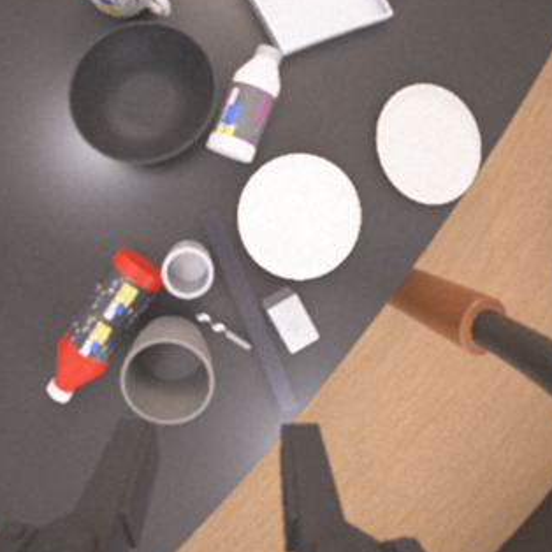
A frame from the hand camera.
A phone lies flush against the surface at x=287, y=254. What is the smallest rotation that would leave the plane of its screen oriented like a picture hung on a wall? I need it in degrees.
90
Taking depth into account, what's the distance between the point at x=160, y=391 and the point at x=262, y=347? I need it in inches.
5.4
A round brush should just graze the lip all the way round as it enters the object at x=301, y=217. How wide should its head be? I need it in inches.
5.8
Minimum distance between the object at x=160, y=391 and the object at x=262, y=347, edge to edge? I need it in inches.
2.1
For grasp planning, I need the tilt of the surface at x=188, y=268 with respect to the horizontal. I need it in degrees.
1
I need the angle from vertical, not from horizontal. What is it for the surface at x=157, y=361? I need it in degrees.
89
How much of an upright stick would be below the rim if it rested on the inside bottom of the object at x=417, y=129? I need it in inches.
0.3
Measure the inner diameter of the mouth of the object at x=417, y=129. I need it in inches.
5.9
